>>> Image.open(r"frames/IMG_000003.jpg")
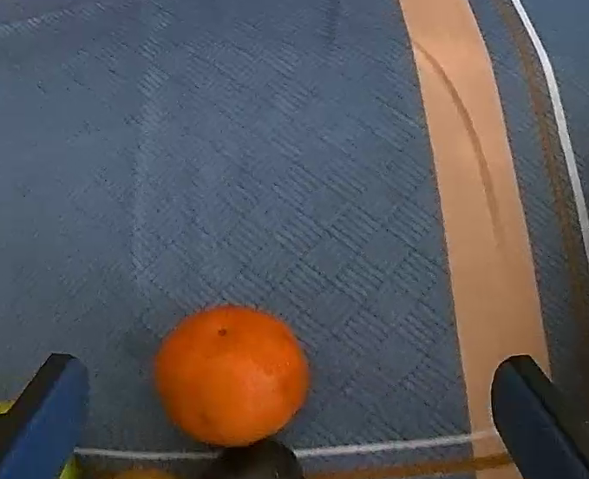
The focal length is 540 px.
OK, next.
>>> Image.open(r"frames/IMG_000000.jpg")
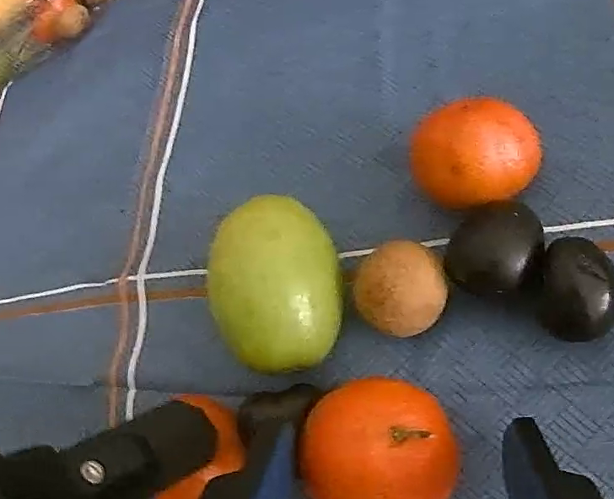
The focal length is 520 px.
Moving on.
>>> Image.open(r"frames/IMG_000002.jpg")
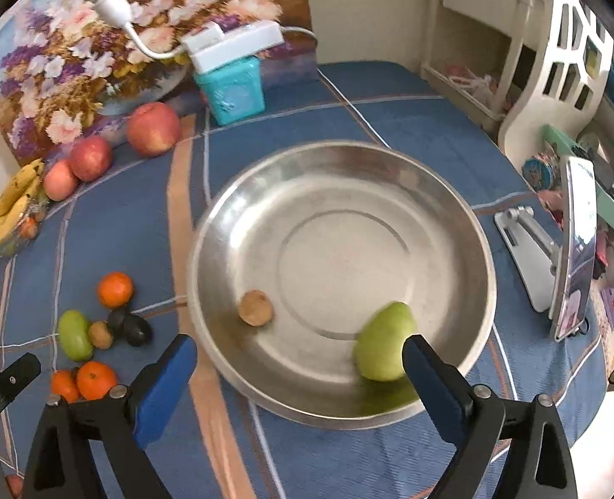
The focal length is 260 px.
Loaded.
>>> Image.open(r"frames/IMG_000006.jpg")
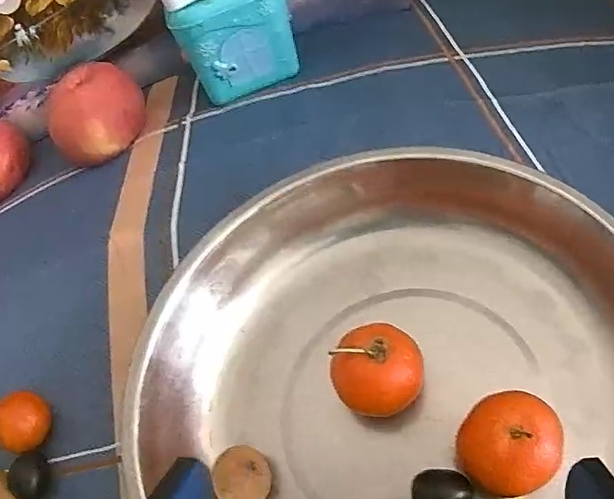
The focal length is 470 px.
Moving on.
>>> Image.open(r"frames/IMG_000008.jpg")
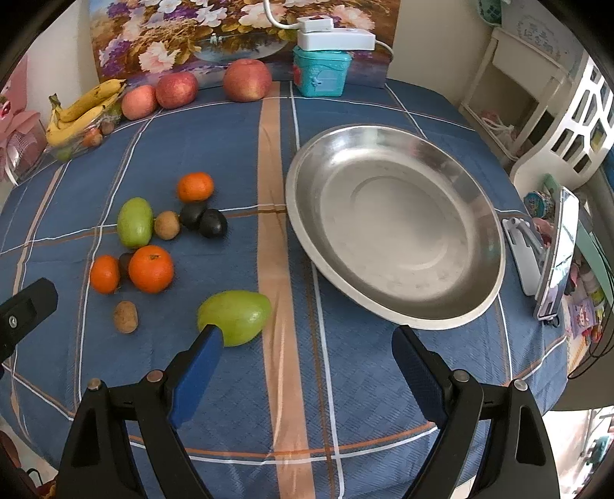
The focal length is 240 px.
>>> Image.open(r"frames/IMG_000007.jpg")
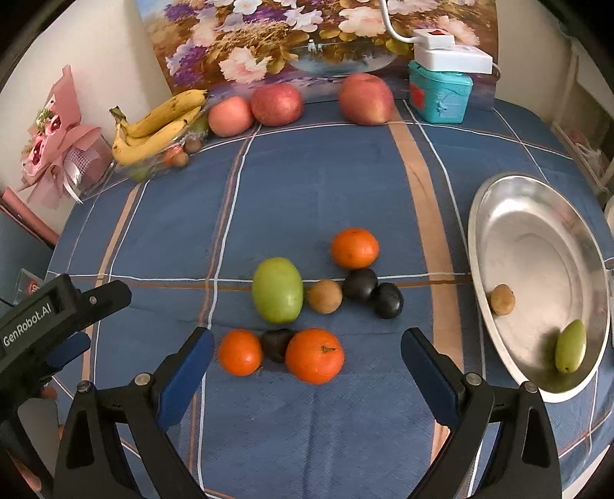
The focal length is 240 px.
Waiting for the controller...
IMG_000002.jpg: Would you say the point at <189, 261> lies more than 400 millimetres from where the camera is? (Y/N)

N

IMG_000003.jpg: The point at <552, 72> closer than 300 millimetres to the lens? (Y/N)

Y

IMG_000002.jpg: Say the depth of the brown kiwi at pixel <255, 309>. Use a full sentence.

The distance between the lens and the brown kiwi at pixel <255, 309> is 175 millimetres.

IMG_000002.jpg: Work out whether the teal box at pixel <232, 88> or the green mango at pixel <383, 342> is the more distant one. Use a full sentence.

Comparing the teal box at pixel <232, 88> with the green mango at pixel <383, 342>, the object at greater depth is the teal box.

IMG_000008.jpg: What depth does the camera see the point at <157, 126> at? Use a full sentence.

Measured from the camera, the point at <157, 126> is 265 millimetres away.

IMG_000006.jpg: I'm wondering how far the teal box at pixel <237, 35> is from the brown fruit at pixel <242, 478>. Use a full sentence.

distance from the brown fruit at pixel <242, 478> to the teal box at pixel <237, 35> is roughly 269 millimetres

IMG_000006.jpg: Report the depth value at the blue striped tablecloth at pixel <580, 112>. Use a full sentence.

In camera coordinates, the blue striped tablecloth at pixel <580, 112> has a depth of 256 millimetres.

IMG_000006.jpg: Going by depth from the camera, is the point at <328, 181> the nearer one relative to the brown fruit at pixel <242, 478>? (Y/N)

N

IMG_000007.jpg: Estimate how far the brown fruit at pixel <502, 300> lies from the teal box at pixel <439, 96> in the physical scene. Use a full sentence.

The 3D distance between the teal box at pixel <439, 96> and the brown fruit at pixel <502, 300> comes to 264 millimetres.

